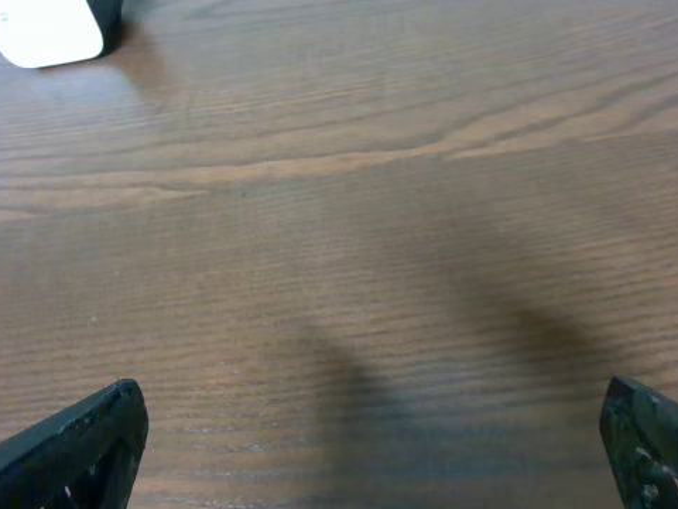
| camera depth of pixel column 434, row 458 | 164 millimeters |
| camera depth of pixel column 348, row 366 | 192 millimeters |
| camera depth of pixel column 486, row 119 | 274 millimeters |
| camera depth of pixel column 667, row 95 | 260 millimeters |
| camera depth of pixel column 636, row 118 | 253 millimeters |
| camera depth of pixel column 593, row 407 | 164 millimeters |
